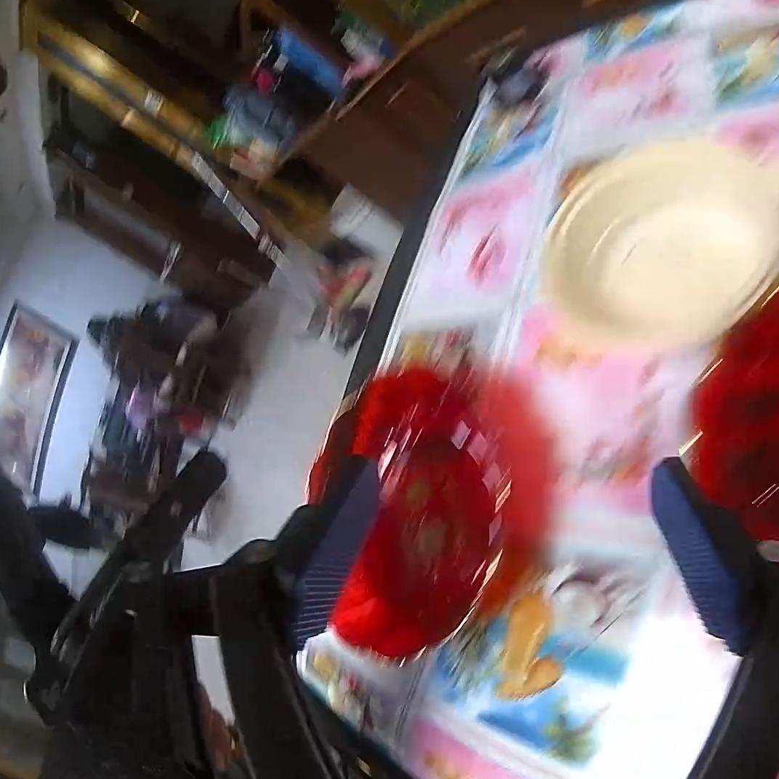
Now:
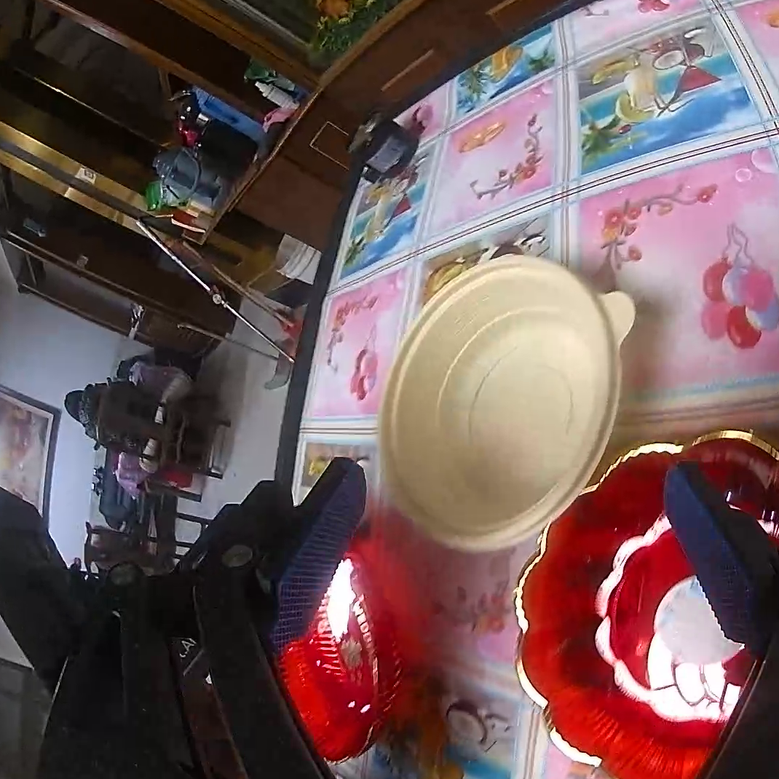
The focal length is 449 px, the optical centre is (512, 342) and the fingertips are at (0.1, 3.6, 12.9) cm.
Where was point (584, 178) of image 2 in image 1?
[718, 112]
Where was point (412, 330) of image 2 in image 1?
[567, 204]
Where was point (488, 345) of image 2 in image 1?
[644, 214]
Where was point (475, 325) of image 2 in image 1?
[633, 198]
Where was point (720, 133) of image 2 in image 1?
out of view
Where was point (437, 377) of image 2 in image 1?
[594, 236]
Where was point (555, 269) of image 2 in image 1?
[716, 156]
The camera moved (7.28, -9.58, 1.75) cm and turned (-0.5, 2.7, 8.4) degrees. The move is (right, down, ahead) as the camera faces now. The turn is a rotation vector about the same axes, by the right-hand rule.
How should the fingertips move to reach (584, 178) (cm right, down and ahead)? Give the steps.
Match in image 1: (718, 112)
Lens distortion: too large to triangulate
Depth by eye ≈ 27.6 cm
Right of the camera ≈ 4.7 cm
Down from the camera ≈ -10.7 cm
From the fingertips = (right, down, depth) − fingertips = (4.7, -10.7, 27.6) − (0.1, 3.6, 12.9) = (4.6, -14.3, 14.7) cm
If I closed now, would that point be between the fingertips? no
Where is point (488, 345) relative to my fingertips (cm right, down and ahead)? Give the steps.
Match in image 1: (644, 214)
Lens distortion: small
Without the rotation = (644, 214) rotated by (0.5, -2.7, -8.4) degrees = (602, 195)
Parallax in y = 195 − 345 = -150 px
Pixels from centre = 195 − 342 = -147 px
Depth = (focal length × move down − pixels from centre × move ahead) / parallax = (449 × (-9.58) − (-147) × 1.75) / (-150) = (-4301.42 − (-257.25)) / (-150) = -4044.17 / (-150) = 27.0 cm
Right of the camera = (x − centre x) × depth / focal length = (488 − 512) × 27.0 / 449 = -1.4 cm
Down from the camera = (y − centre y) × depth / focal length = (345 − 342) × 27.0 / 449 = 0.2 cm
From the fingertips = (right, down, depth) − fingertips = (-1.4, 0.2, 27.0) − (0.1, 3.6, 12.9) = (-1.5, -3.4, 14.1) cm
If I closed now, would that point be between the fingertips? no
